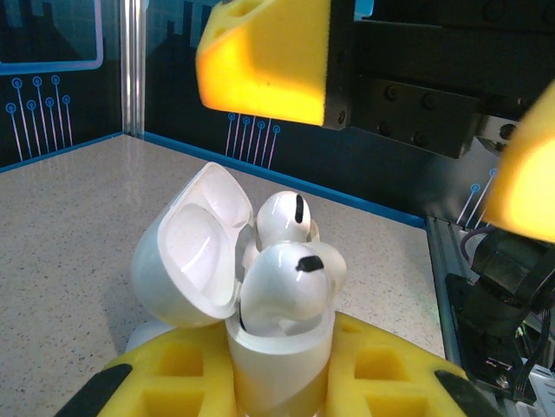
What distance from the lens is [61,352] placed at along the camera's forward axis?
1.000 ft

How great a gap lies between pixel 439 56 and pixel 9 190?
1.987ft

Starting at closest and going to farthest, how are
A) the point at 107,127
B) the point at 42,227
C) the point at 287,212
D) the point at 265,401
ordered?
the point at 265,401 < the point at 287,212 < the point at 42,227 < the point at 107,127

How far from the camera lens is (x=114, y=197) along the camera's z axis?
1.793 feet

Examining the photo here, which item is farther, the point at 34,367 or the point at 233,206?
the point at 34,367

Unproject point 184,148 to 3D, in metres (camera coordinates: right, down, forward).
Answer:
(-0.227, -0.146, 0.823)

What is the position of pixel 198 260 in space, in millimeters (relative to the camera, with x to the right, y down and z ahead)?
(-15, 10, 63)

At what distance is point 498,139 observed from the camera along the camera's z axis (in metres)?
0.120

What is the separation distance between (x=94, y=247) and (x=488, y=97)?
17.87 inches

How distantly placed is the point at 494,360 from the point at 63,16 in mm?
853

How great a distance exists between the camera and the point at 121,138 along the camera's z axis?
0.766 meters

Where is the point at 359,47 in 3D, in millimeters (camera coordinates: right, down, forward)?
(34, -66, 139)

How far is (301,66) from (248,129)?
672 mm

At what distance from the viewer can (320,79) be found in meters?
0.127

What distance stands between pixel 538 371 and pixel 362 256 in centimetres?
25.1

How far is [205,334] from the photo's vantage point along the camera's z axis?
0.071 m

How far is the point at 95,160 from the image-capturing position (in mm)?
647

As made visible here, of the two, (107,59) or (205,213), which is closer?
(205,213)

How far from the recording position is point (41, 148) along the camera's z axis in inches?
25.28

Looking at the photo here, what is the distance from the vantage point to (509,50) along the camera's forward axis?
0.103 metres

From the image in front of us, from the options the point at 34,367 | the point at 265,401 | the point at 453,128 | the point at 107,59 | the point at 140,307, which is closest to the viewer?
the point at 265,401

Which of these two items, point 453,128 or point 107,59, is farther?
point 107,59

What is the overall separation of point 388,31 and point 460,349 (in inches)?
15.65
